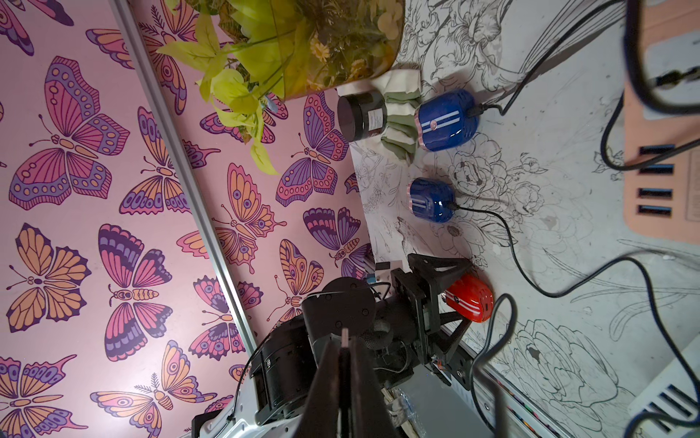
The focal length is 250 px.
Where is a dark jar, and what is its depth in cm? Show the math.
Location: (361, 108)
Edges: (338, 120), (386, 112)
Size in the image = sqrt((386 - 338)^2 + (120 - 112)^2) = 49 px
Physical size: about 8.0 cm
Depth = focal length * physical size / size in the image = 250 * 8.0 / 49 = 40.8 cm
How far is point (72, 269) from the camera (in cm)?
56.1
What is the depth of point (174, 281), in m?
0.628
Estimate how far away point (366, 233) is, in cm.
77.6
